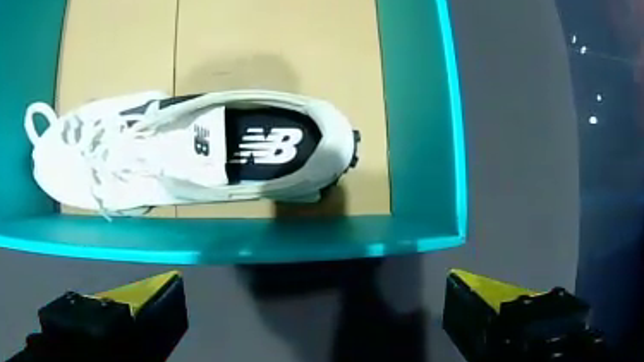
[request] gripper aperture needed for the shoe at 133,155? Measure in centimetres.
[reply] 7.2 centimetres
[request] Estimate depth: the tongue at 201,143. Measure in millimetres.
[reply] 240 millimetres
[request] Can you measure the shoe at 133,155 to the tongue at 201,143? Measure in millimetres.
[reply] 55 millimetres
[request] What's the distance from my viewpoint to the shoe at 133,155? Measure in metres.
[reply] 0.240 metres
